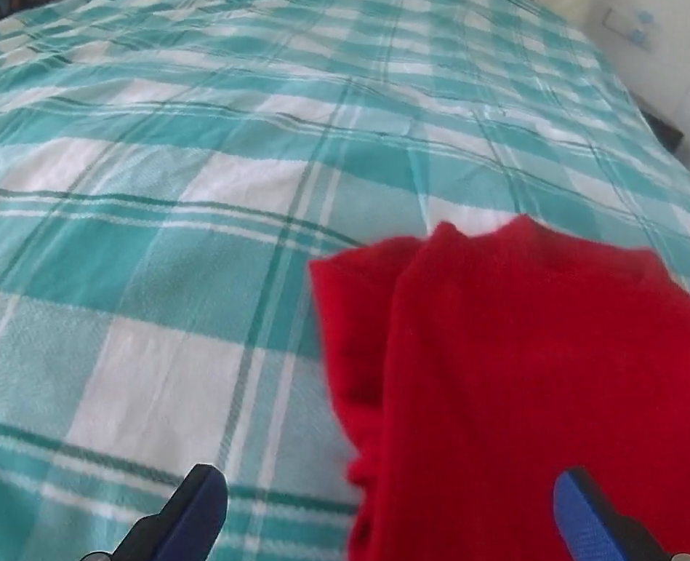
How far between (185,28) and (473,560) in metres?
0.86

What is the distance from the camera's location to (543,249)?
0.31 metres

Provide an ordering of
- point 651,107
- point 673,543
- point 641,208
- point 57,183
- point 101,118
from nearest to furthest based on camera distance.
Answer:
point 673,543, point 57,183, point 101,118, point 641,208, point 651,107

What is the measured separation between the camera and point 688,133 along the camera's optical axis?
1.45 meters

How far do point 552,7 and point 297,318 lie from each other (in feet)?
5.06

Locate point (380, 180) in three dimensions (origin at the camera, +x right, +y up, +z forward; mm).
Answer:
(28, 81, 360)

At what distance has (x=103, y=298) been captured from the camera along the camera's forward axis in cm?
22.8

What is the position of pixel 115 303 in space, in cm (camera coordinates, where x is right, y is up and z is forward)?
(-12.8, -0.8, 22.7)

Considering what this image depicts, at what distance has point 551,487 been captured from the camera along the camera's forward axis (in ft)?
0.58

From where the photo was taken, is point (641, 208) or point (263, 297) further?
point (641, 208)

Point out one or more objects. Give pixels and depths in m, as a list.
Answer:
- folded sweater (560,416): 0.205 m
- bed (102,271): 0.240 m

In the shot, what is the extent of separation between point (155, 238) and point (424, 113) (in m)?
0.38

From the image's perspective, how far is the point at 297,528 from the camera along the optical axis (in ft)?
0.55

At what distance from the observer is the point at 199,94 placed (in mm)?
443

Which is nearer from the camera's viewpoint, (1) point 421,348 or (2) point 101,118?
(1) point 421,348

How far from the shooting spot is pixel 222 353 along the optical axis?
0.22 metres

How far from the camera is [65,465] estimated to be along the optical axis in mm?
163

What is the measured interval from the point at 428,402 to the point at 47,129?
427 mm
